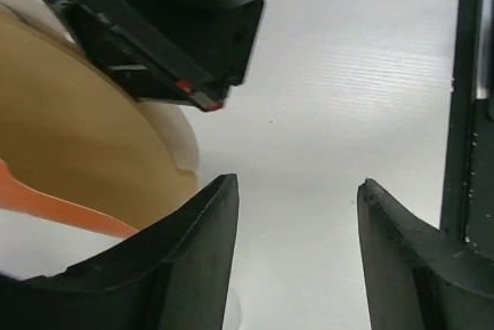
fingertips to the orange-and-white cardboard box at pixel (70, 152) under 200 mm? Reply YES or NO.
YES
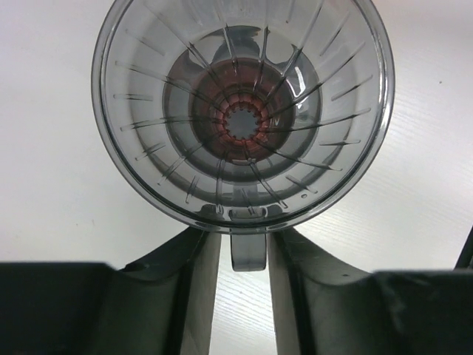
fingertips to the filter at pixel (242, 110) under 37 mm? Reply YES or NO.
NO
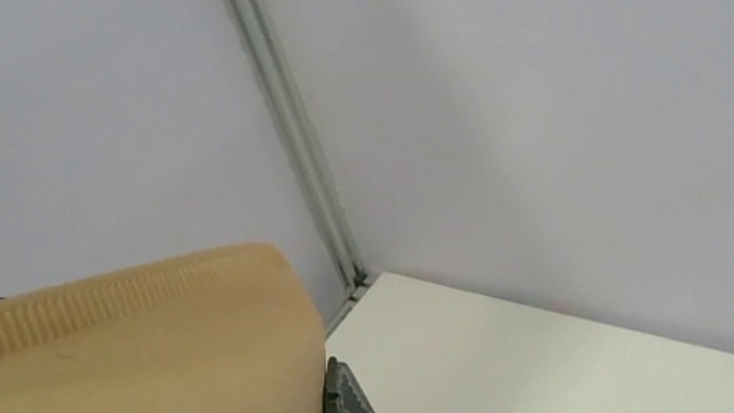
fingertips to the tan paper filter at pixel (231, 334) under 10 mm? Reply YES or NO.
NO
